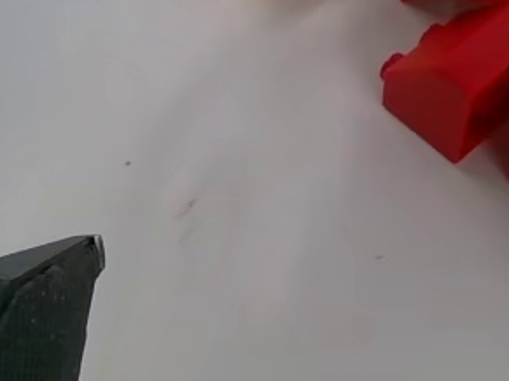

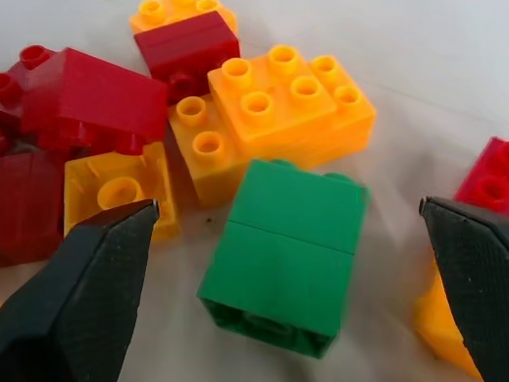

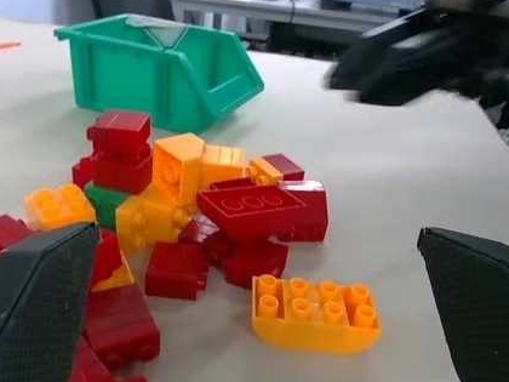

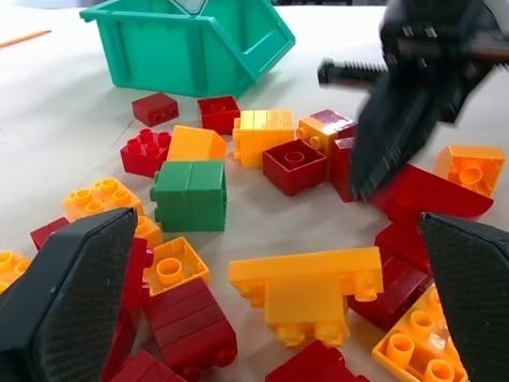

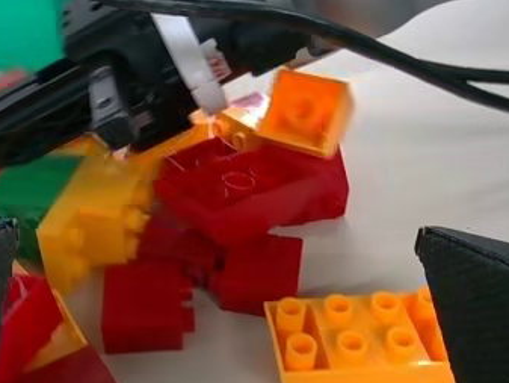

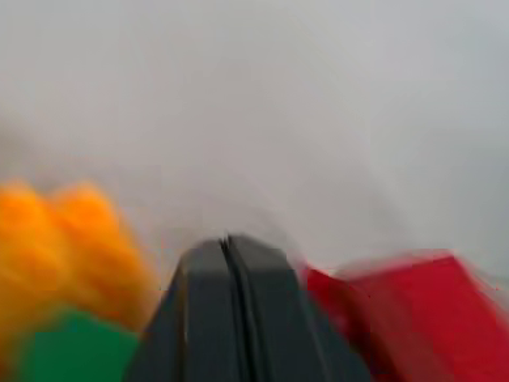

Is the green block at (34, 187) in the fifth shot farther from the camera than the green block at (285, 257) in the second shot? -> yes
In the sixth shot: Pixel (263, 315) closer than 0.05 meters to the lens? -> no
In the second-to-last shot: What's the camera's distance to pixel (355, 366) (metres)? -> 0.182 meters
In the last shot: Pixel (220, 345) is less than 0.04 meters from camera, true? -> no
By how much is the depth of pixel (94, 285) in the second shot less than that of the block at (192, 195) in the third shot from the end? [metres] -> 0.168 meters
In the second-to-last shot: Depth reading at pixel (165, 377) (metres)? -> 0.200 meters
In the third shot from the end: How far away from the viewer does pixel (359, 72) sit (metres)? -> 0.242 meters
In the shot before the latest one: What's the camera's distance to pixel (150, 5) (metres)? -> 0.178 meters
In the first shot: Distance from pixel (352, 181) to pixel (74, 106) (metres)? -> 0.083 meters
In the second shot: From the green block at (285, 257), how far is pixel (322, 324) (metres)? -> 0.018 meters
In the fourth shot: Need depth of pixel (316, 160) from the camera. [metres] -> 0.271 meters
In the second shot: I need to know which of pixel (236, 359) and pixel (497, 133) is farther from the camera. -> pixel (497, 133)
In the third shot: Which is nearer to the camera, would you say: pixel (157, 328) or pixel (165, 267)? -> pixel (157, 328)
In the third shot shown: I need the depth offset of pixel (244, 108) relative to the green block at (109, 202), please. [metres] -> 0.271 meters
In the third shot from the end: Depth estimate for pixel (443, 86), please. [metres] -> 0.191 meters
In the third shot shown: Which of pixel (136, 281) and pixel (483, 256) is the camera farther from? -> pixel (136, 281)
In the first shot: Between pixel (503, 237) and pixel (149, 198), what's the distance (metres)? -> 0.093 meters
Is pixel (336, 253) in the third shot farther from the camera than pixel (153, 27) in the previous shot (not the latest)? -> yes
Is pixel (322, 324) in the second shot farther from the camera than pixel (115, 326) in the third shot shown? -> no
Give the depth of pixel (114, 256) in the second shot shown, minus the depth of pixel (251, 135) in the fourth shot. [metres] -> -0.216 meters
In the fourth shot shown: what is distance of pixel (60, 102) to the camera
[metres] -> 0.434 meters
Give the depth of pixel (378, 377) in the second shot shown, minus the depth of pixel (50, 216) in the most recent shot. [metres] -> -0.021 meters
